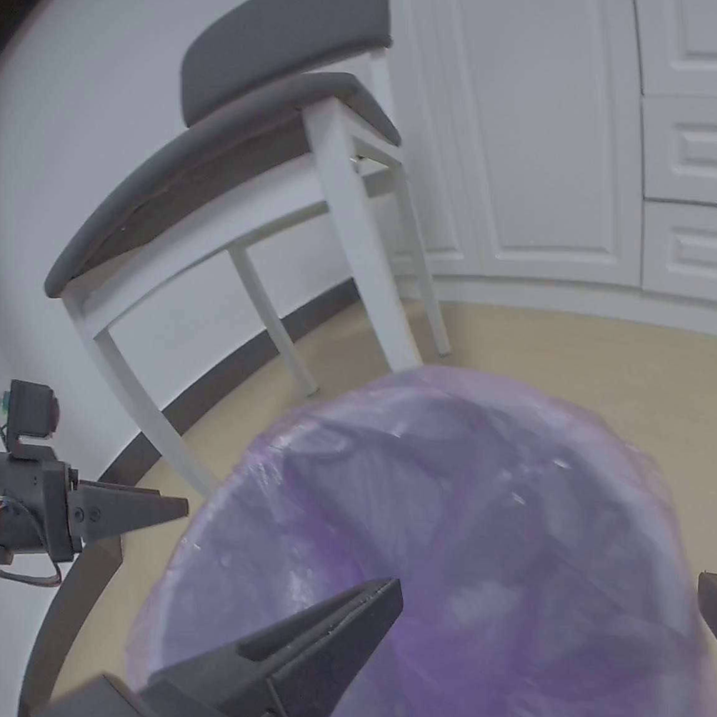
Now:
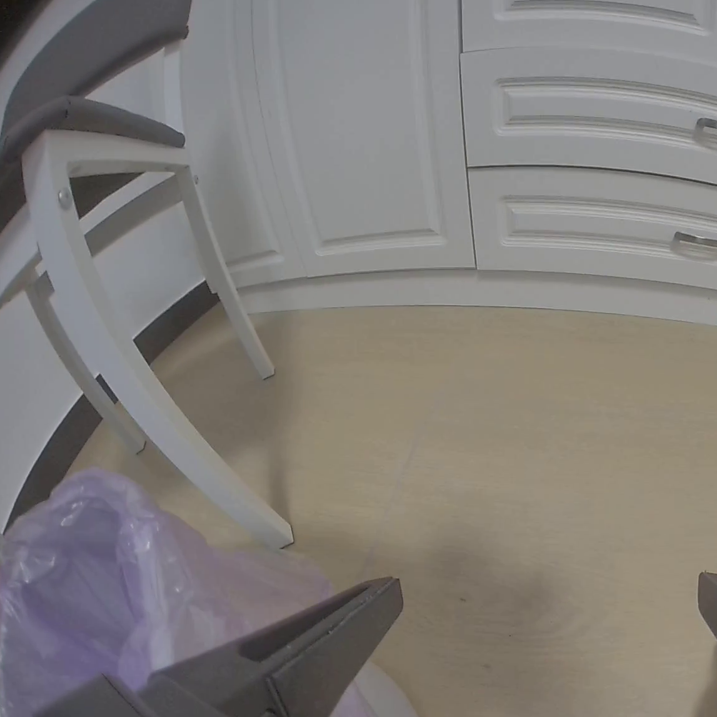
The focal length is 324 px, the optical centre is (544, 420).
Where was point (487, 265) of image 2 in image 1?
[651, 287]
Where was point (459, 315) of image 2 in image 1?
[618, 327]
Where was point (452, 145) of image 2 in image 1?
[632, 178]
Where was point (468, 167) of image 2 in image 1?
[645, 198]
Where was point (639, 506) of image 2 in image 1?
out of view
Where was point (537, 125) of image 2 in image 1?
[708, 168]
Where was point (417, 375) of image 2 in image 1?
[584, 373]
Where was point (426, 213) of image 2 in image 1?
[601, 234]
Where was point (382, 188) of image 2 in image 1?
[564, 208]
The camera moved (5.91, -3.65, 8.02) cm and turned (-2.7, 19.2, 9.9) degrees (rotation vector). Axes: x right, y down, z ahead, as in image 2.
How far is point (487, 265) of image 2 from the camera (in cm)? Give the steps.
Same point in image 1: (651, 287)
Lens distortion: too large to triangulate
Depth ≈ 56.1 cm
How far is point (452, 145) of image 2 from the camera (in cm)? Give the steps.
Same point in image 1: (632, 178)
Lens distortion: too large to triangulate
Depth ≈ 40.3 cm
